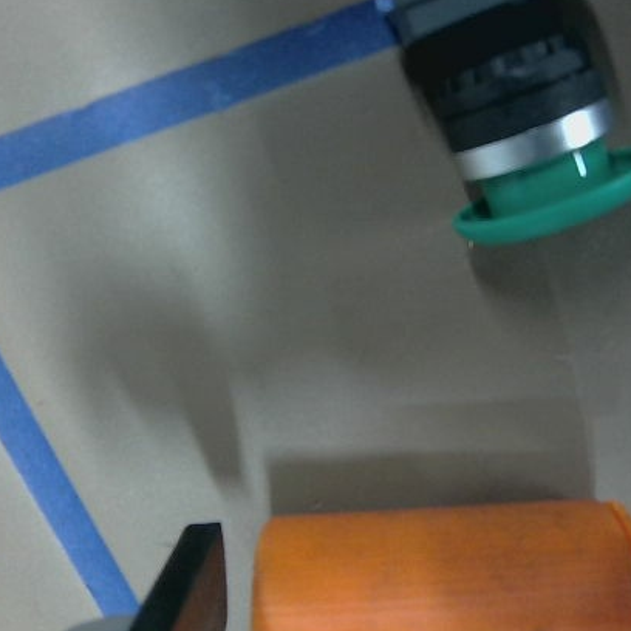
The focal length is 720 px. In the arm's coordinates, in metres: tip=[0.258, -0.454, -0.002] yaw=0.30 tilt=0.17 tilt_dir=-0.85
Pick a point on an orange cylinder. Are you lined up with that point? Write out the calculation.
Orange cylinder: pixel (455, 577)
Going straight down, the gripper lands at: (437, 535)
Offset right in the picture: about 0.001 m
Offset up in the picture: about 0.003 m
Picture right, in the arm's axes = (cos(yaw), sin(yaw)) = (cos(0.30), sin(0.30)) = (0.955, 0.296)
Picture up, in the arm's axes = (-sin(yaw), cos(yaw)) = (-0.296, 0.955)
Move = offset right * picture right + offset up * picture up = 0.001 * (0.955, 0.296) + 0.003 * (-0.296, 0.955) = (0.000, 0.003) m
Goal = tip + move = (0.258, -0.454) + (0.000, 0.003) = (0.258, -0.451) m
Length of the move = sqrt(0.000^2 + 0.003^2) = 0.003 m
Lined up (within 0.02 m)? 0.003 < 0.02, so yes
